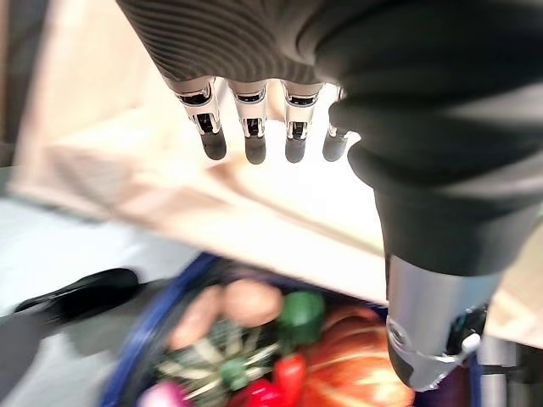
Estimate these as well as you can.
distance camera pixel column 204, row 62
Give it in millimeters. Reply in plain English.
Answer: The estimated depth of pixel column 204, row 62 from the camera is 85 mm.
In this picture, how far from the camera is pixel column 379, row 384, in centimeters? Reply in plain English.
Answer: Relative to the camera, pixel column 379, row 384 sits at a depth of 36.0 cm.
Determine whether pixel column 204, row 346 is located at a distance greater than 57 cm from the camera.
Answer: No.
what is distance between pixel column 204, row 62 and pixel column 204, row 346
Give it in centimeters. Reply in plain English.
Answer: The distance separating pixel column 204, row 62 and pixel column 204, row 346 is roughly 39.9 cm.
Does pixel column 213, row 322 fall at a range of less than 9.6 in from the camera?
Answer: No.
